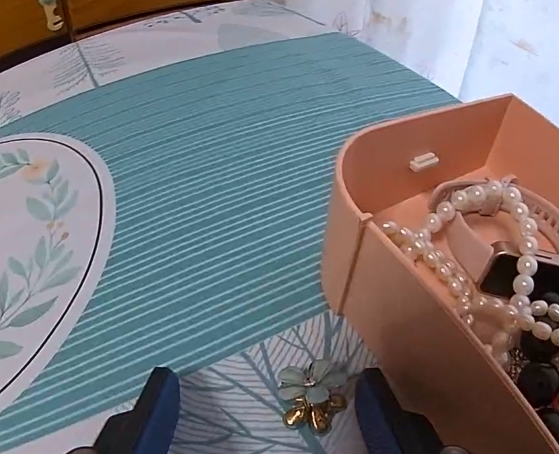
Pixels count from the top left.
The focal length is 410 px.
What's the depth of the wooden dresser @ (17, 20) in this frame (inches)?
25.3 in.
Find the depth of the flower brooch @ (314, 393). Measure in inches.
4.8 in.
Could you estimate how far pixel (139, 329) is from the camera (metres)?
0.138 m.
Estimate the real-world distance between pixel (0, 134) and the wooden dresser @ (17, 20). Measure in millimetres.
654 mm.
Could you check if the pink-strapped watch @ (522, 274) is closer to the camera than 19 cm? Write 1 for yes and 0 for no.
1
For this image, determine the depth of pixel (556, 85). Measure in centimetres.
27.2 cm.
